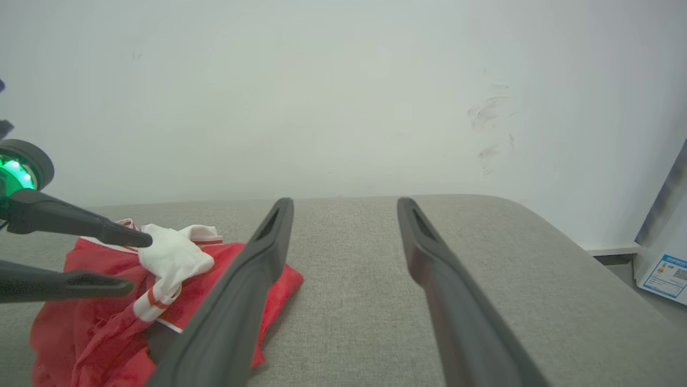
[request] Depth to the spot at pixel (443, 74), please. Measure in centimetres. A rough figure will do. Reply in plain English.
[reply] In camera coordinates, the spot at pixel (443, 74) has a depth of 54 centimetres.
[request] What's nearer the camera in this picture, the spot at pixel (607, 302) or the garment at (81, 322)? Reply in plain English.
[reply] For the spot at pixel (607, 302) versus the garment at (81, 322), closer to the camera is the garment at (81, 322).
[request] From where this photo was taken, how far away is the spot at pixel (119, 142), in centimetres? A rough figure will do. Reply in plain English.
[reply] In camera coordinates, the spot at pixel (119, 142) has a depth of 59 centimetres.
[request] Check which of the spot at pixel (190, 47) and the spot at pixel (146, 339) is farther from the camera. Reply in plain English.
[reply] Of the pair the spot at pixel (190, 47) and the spot at pixel (146, 339), the one farther out is the spot at pixel (190, 47).
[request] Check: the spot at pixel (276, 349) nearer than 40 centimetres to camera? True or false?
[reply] true
